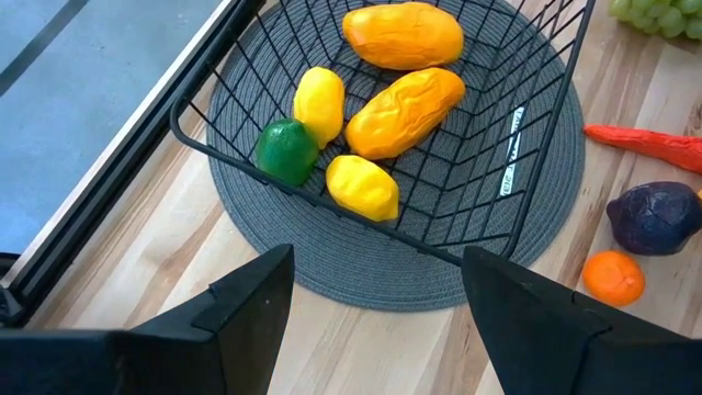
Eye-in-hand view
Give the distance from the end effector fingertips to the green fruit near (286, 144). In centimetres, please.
About 19.1 cm.
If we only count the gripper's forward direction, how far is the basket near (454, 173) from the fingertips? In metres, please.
0.226 m.
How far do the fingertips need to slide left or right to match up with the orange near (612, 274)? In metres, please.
Probably 0.198 m to the right.
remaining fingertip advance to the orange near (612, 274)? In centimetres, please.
15.0 cm along the approach axis.
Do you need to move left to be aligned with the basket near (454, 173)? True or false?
False
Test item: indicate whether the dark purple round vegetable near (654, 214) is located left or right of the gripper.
I'm going with right.
